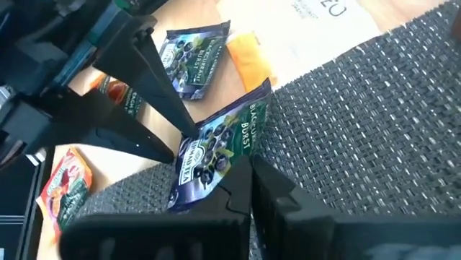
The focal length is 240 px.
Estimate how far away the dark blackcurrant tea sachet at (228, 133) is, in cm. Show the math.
True size ≈ 8.9 cm
Edges: (171, 191), (271, 91)
Size in pixels = sqrt((271 - 171)^2 + (191 - 91)^2) = 141 px
Distance from the camera = focal length * true size / size in pixels = 240 * 8.9 / 141 = 15.1 cm
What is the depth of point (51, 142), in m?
0.130
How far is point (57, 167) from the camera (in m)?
0.239
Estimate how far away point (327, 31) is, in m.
0.137
